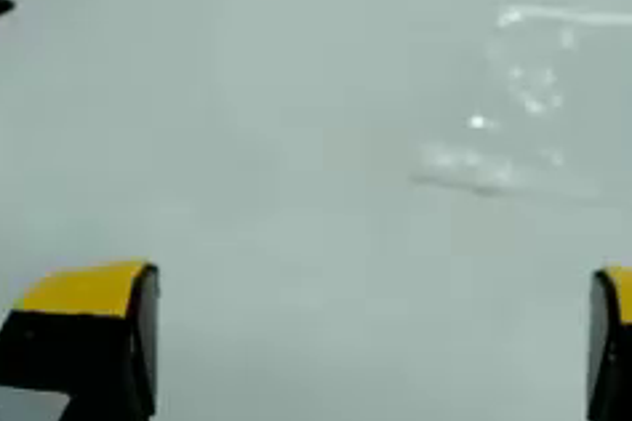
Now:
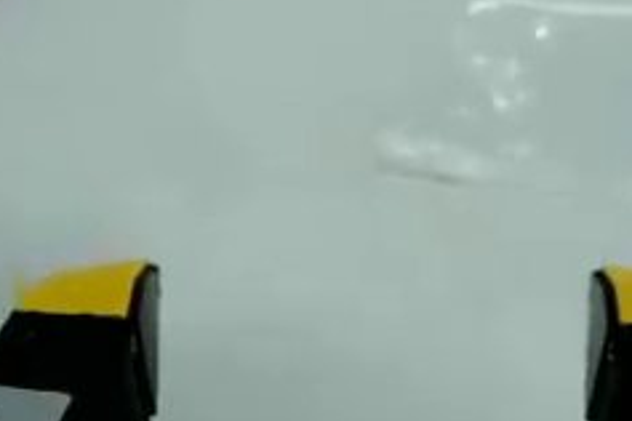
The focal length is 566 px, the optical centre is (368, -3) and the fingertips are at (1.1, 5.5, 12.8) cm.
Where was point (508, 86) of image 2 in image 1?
[533, 96]
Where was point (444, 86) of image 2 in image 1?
[464, 96]
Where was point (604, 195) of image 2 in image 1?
[628, 204]
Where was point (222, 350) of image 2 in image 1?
[231, 357]
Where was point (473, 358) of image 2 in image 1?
[493, 367]
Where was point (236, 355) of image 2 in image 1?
[244, 362]
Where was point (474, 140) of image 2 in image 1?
[498, 150]
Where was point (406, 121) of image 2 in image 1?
[430, 132]
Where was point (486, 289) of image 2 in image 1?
[508, 298]
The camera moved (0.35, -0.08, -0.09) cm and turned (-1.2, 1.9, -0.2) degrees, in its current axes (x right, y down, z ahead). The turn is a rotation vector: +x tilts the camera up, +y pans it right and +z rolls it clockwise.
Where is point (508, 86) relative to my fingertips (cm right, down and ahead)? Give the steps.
In image 1: (533, 96)
Lens distortion: small
Without the rotation = (533, 96) rotated by (1.2, -1.9, 0.2) degrees = (512, 84)
Disparity in x = 512 - 508 = 4 px, too small to triangulate
Estimated depth ≈ 37.6 cm
Right of the camera ≈ 9.5 cm
Down from the camera ≈ 6.1 cm
Offset = (right, down, depth) - fingertips = (9.5, 6.1, 37.6) - (1.1, 5.5, 12.8) = (8.4, 0.6, 24.8) cm
Would the fingertips close on that exact spot? no
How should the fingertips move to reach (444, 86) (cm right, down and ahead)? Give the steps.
In image 1: (464, 96)
Lens distortion: small
Without the rotation = (464, 96) rotated by (1.2, -1.9, 0.2) degrees = (444, 84)
Disparity in y = 84 - 86 = -2 px, too small to triangulate
Estimated depth ≈ 39.1 cm
Right of the camera ≈ 5.3 cm
Down from the camera ≈ 6.3 cm
Offset = (right, down, depth) - fingertips = (5.3, 6.3, 39.1) - (1.1, 5.5, 12.8) = (4.2, 0.8, 26.3) cm
Would the fingertips close on that exact spot? no
